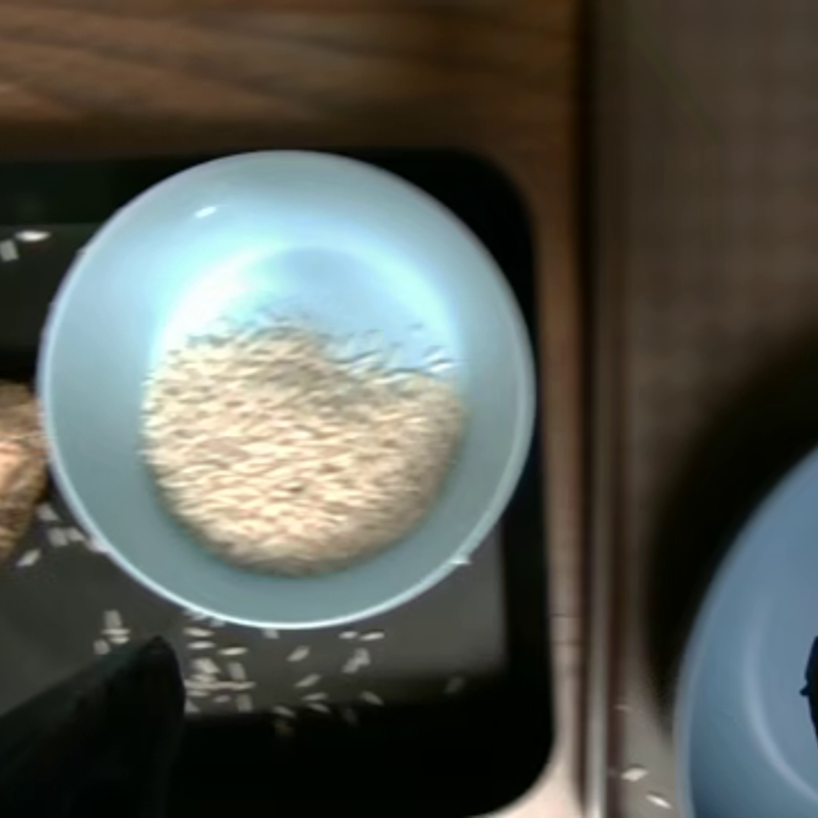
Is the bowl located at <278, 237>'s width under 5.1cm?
no
